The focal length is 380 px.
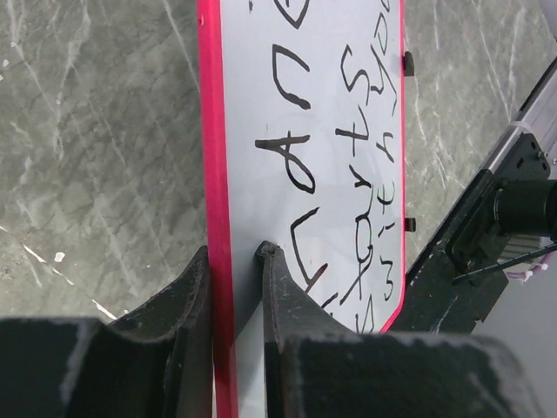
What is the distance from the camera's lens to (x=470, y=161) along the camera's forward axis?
0.442 meters

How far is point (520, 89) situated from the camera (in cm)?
48.3

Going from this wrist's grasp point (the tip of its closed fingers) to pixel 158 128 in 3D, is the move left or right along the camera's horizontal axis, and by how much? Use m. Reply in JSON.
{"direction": "left", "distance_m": 0.076}

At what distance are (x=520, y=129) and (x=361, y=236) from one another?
1.126 ft

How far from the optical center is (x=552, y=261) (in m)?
0.523

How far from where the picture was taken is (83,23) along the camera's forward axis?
0.251m

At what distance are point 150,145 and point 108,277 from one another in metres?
0.101

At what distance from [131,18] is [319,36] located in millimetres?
149

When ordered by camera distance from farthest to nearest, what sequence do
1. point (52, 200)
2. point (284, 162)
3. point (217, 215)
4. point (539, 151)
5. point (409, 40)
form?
point (539, 151) → point (409, 40) → point (52, 200) → point (284, 162) → point (217, 215)

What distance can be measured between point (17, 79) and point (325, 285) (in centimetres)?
23.5

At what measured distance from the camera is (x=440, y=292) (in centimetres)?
41.9

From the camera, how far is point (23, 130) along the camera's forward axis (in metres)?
0.237

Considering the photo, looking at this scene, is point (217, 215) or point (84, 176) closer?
point (217, 215)

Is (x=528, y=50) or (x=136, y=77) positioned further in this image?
(x=528, y=50)

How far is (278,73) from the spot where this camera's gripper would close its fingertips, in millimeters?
81

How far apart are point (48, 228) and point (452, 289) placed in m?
0.403

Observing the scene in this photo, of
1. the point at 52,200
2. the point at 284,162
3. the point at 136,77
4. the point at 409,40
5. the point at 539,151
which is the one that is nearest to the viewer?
the point at 284,162

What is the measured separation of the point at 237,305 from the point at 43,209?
0.184m

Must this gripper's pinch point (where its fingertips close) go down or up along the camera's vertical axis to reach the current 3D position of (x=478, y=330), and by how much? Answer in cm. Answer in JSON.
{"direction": "down", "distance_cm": 12.5}

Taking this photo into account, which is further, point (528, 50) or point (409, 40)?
point (528, 50)

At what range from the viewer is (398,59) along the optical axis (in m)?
0.335

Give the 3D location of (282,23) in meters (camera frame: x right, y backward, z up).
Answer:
(0.002, -0.169, 0.084)

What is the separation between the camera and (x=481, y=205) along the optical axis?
1.434 feet

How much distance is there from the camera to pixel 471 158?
1.449 ft

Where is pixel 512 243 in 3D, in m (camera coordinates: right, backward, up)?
(0.278, -0.458, -0.041)

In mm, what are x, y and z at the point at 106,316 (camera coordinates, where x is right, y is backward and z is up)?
(-124, -264, -78)

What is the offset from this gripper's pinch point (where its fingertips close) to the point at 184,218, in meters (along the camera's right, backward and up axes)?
(-0.059, -0.140, 0.011)
